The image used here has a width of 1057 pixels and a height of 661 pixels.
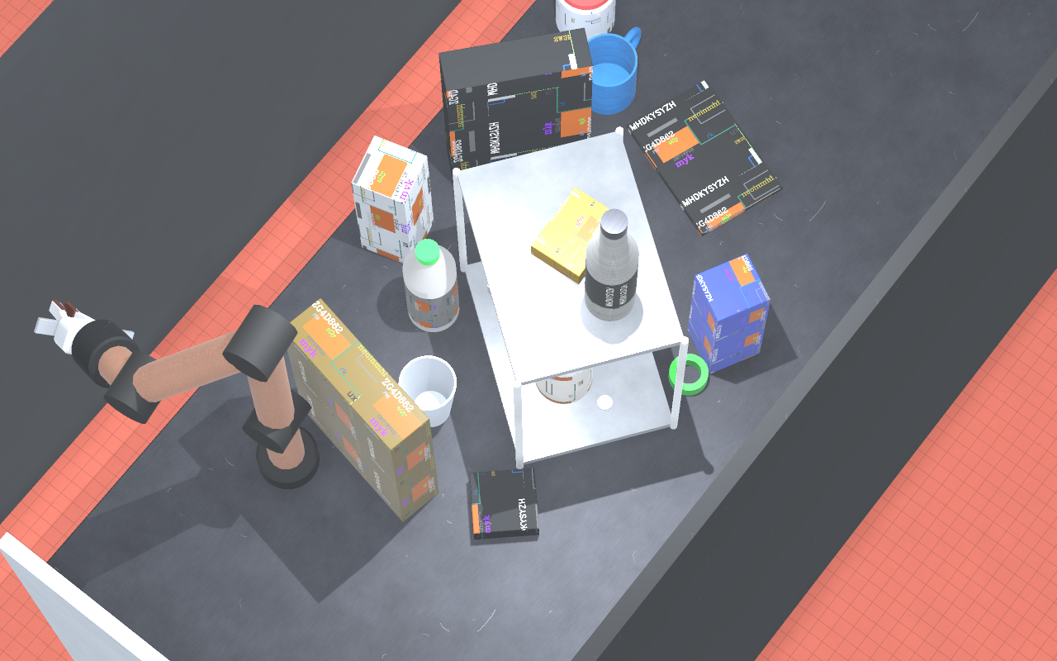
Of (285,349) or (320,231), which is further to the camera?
(320,231)

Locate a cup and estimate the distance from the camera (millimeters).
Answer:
[430, 387], 3540 millimeters

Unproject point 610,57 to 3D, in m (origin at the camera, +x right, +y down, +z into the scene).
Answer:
(0.109, -0.363, 3.694)

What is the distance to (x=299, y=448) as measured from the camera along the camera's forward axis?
3441 mm

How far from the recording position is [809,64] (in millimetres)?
3712

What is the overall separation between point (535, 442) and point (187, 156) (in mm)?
838

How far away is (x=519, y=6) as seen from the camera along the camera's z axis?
4.649 metres

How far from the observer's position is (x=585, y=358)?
3234 millimetres

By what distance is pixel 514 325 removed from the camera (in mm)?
3249

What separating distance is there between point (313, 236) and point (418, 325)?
3.166 ft

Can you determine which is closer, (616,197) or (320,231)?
(616,197)

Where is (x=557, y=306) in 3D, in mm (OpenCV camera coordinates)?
(34, -29, 3257)

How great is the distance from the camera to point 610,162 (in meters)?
3.321

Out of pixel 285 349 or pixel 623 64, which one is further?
pixel 623 64

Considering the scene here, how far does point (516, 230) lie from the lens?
329.1 centimetres

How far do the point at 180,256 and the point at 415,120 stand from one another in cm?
51.4

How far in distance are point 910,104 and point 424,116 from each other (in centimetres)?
112.1

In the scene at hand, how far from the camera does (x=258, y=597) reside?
3461 mm
